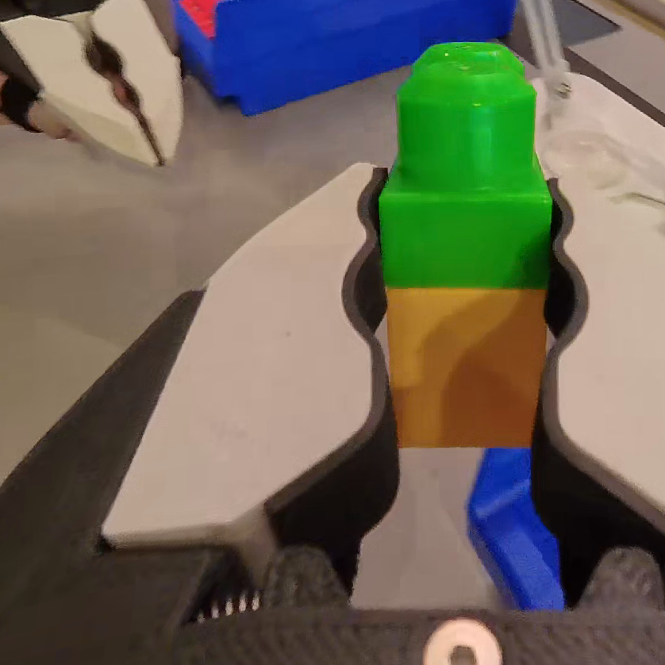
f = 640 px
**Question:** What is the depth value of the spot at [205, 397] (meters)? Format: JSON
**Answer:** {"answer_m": 0.08}

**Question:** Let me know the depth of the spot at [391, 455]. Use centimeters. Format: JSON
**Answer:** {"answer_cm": 8}

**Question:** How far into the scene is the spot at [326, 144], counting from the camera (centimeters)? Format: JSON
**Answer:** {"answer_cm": 48}

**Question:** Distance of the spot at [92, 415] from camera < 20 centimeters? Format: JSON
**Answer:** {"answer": true}

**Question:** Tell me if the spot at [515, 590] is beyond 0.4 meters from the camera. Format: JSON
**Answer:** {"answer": false}

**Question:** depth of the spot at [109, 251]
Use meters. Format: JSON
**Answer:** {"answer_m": 0.44}

